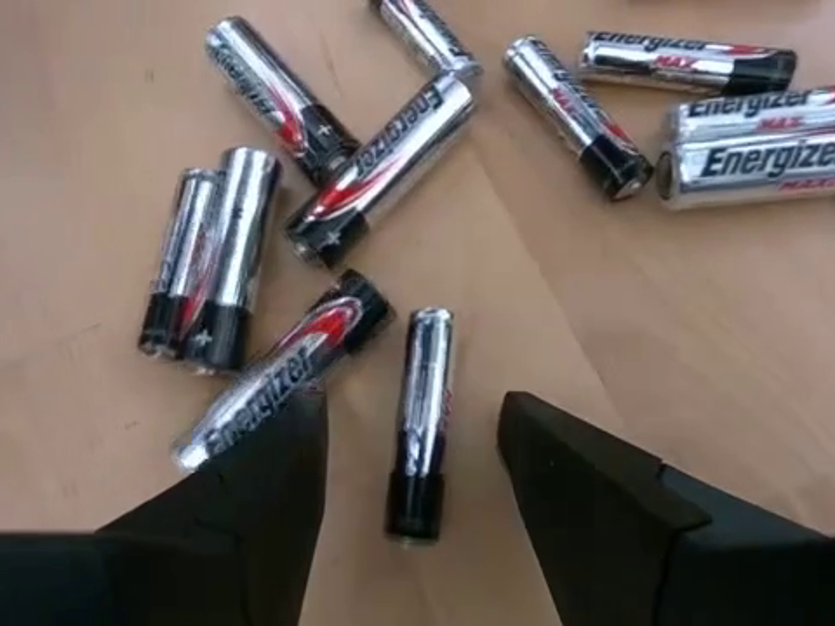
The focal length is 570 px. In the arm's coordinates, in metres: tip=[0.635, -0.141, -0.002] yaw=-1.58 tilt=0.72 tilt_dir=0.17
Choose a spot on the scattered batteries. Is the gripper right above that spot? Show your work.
Scattered batteries: at (567, 106)
Where the gripper would land: (428, 416)
Error right in the image ≈ 0.031 m
Error up in the image ≈ 0.061 m
Image right, in the arm's axes = (cos(yaw), sin(yaw)) = (cos(-1.58), sin(-1.58)) = (-0.009, -1.000)
Image up, in the arm's axes = (-sin(yaw), cos(yaw)) = (1.000, -0.009)
Move = error right * image right + error up * image up = 0.031 * (-0.009, -1.000) + 0.061 * (1.000, -0.009) = (0.061, -0.032) m
Target = tip + move = (0.635, -0.141) + (0.061, -0.032) = (0.696, -0.173) m
Distance to move = sqrt(0.061^2 + (-0.032)^2) = 0.069 m
Lined up (within 0.02 m)? 0.069 >= 0.02, so no
